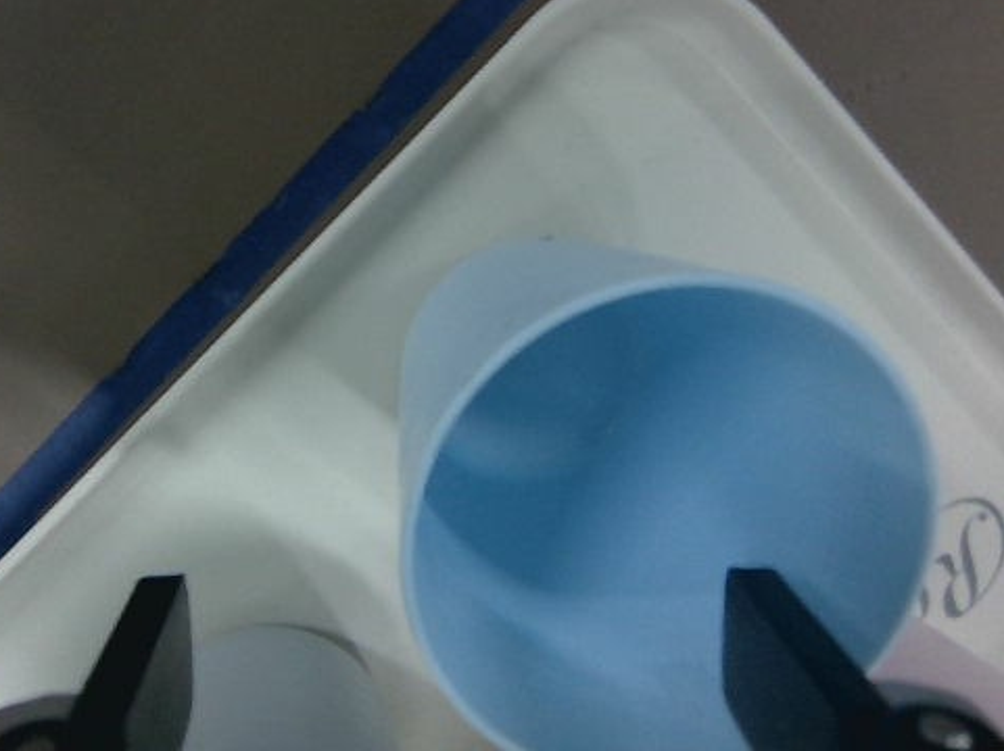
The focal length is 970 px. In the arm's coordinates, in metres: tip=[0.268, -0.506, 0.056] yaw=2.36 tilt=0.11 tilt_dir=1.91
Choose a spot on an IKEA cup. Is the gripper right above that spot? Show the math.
IKEA cup: pixel (633, 426)
Where the gripper would land: (452, 600)
Offset right in the image ≈ 0.047 m
Offset up in the image ≈ 0.010 m
Image right, in the arm's axes = (cos(yaw), sin(yaw)) = (cos(2.36), sin(2.36)) = (-0.710, 0.704)
Image up, in the arm's axes = (-sin(yaw), cos(yaw)) = (-0.704, -0.710)
Move = offset right × image right + offset up × image up = 0.047 × (-0.710, 0.704) + 0.010 × (-0.704, -0.710) = (-0.040, 0.026) m
New position = tip + move = (0.268, -0.506) + (-0.040, 0.026) = (0.228, -0.480) m
Distance to move = √((-0.040)² + 0.026²) = 0.048 m
Lined up (within 0.02 m)? 0.048 ≥ 0.02, so no
